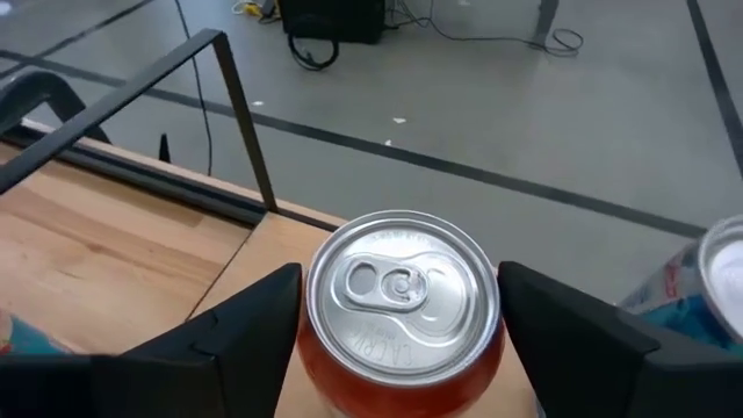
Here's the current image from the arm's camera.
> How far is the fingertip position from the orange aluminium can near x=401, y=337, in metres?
0.019 m.
